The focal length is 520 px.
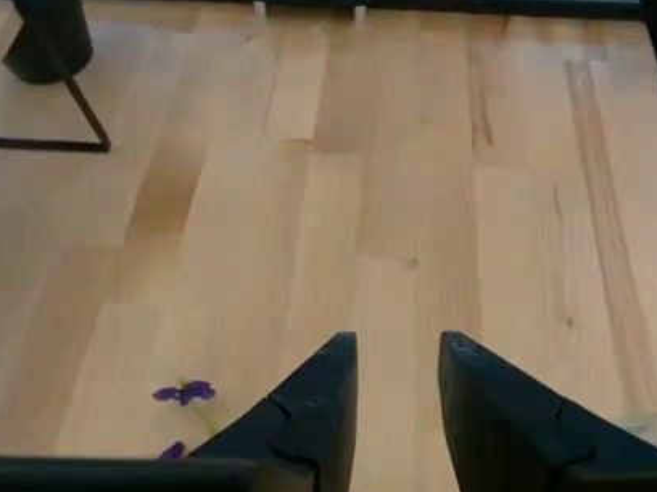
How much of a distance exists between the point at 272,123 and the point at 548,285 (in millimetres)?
282

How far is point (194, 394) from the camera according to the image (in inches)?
14.28

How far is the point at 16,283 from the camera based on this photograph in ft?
1.349

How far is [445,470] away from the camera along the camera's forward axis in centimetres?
33.4

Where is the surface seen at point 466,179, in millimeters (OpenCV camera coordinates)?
(120, -58, 456)

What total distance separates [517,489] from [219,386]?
32.4 centimetres

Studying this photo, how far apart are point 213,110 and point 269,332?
0.237 metres

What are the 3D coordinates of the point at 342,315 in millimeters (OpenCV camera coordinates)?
(10, 53, 392)

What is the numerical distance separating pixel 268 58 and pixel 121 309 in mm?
297

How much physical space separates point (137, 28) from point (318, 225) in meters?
0.327

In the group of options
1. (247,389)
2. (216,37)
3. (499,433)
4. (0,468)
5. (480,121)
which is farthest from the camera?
(216,37)

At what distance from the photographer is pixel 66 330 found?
1.279 ft

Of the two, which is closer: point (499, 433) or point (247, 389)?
point (499, 433)

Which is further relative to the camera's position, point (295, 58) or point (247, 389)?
point (295, 58)

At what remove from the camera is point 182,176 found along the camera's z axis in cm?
46.4

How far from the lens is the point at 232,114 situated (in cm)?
50.2

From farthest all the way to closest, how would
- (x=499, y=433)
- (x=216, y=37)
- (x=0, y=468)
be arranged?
(x=216, y=37)
(x=499, y=433)
(x=0, y=468)

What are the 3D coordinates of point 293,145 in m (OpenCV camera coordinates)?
(-0.031, -0.091, 0.480)

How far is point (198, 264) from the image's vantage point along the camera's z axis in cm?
41.8

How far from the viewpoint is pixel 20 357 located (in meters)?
0.379

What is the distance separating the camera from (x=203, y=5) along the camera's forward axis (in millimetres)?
590

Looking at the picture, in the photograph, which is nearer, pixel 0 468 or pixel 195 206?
pixel 0 468

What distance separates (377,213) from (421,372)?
14.0 centimetres
